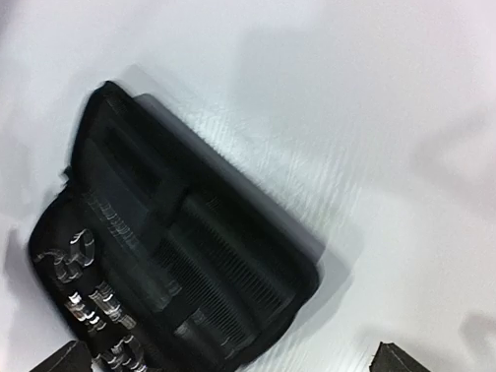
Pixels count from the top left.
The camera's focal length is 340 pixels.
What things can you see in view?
Open case, comb-like items, shiny metal pieces, tabletop, gripper tips
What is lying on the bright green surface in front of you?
The surface is white, not green, and an open black case is lying on it.
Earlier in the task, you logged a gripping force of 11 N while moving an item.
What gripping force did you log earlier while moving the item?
The gripping force you logged was 11 N.
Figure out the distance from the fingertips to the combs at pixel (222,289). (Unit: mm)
111
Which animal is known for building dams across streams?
The beaver
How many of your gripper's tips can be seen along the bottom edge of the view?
Two
